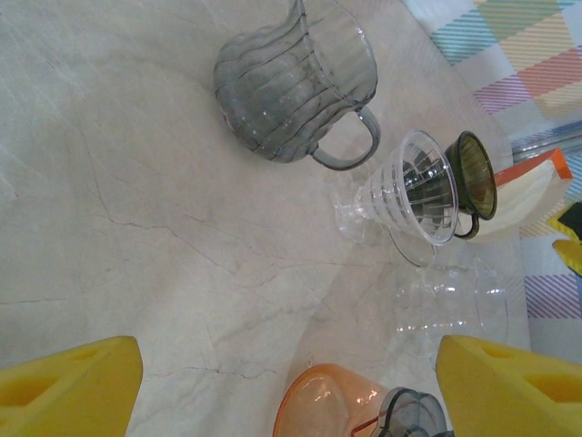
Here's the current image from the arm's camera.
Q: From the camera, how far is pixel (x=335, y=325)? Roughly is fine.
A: 32 cm
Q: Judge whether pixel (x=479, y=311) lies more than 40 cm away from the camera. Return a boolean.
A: true
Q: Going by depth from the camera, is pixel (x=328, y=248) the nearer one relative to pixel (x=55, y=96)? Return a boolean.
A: false
